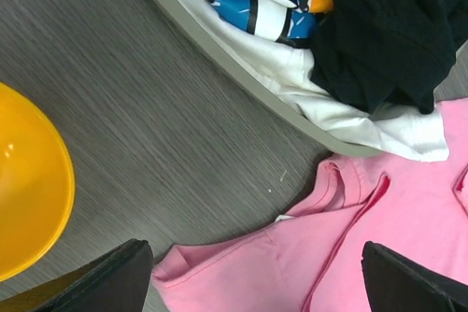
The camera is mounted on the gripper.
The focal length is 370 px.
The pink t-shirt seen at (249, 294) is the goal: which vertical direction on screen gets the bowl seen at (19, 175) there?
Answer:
down
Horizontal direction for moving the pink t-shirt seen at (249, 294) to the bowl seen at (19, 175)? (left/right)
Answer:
left
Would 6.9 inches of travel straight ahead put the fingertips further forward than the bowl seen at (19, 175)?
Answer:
yes
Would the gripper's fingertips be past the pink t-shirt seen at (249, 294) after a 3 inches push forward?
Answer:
yes
